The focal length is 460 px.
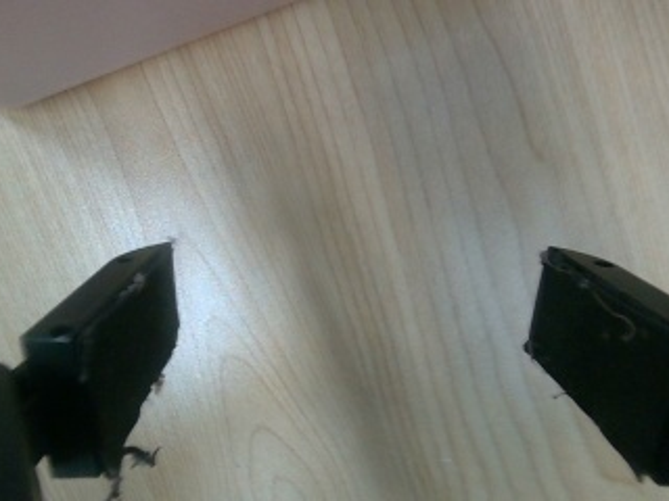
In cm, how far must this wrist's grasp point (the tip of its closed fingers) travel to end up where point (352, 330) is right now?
5.8

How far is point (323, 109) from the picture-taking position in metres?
0.16

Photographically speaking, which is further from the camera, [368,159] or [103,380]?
[368,159]

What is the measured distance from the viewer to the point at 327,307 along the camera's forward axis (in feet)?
0.54

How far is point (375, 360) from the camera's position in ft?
0.55

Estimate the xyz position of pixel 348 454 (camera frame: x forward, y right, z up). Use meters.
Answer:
(0.171, 0.005, -0.077)

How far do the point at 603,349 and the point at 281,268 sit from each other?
10.5 cm

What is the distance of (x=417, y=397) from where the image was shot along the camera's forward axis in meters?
0.17

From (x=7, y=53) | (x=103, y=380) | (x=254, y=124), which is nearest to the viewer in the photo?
(x=103, y=380)

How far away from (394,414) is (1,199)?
6.28 inches

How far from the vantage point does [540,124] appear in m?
0.17

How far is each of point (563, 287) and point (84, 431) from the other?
0.283 ft

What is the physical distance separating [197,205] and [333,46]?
0.235 ft

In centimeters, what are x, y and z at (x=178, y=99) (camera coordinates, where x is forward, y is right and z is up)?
(15.1, -5.3, 5.2)

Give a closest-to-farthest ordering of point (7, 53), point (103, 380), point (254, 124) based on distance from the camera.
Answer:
1. point (103, 380)
2. point (7, 53)
3. point (254, 124)

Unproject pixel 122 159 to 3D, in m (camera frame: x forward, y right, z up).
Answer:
(0.152, -0.073, 0.031)

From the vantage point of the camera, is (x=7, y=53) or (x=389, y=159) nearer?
(x=7, y=53)

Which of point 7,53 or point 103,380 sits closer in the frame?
point 103,380

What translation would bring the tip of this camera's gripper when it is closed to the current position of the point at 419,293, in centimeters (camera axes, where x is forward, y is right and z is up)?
(5.5, 2.8, -0.9)

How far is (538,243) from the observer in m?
0.17

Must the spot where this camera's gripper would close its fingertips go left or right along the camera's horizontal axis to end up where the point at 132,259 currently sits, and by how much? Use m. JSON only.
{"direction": "left", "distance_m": 0.042}

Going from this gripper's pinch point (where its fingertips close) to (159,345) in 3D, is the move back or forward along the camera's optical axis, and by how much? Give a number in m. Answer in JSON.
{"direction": "back", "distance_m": 0.024}

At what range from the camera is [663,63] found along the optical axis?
0.17m

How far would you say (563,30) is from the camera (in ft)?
0.53

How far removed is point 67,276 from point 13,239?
0.02 m

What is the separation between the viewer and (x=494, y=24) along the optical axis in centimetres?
15.9

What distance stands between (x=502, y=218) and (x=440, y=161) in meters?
0.03
